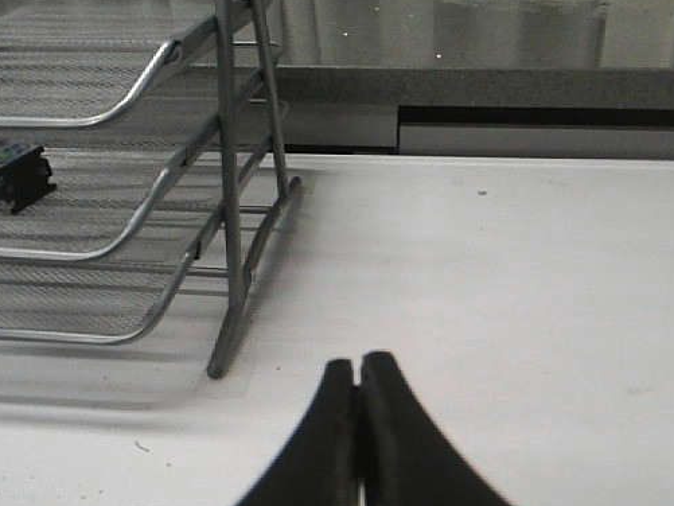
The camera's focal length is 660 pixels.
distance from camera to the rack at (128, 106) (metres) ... 0.32
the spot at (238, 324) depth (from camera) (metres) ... 0.44
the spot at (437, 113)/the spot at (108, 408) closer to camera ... spot at (108, 408)
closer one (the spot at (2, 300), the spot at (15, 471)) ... spot at (15, 471)
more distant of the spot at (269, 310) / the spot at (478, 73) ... spot at (478, 73)
